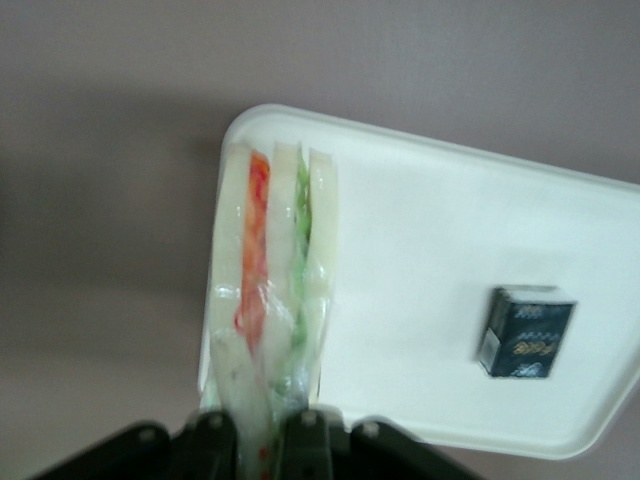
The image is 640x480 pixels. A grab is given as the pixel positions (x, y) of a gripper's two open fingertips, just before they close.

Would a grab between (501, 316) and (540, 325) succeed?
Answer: No

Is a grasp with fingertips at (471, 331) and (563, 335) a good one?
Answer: Yes

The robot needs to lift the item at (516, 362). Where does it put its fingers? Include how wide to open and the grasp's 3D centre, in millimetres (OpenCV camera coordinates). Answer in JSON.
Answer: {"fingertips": [[468, 327], [572, 321]], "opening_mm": 84, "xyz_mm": [160, 64, 311]}

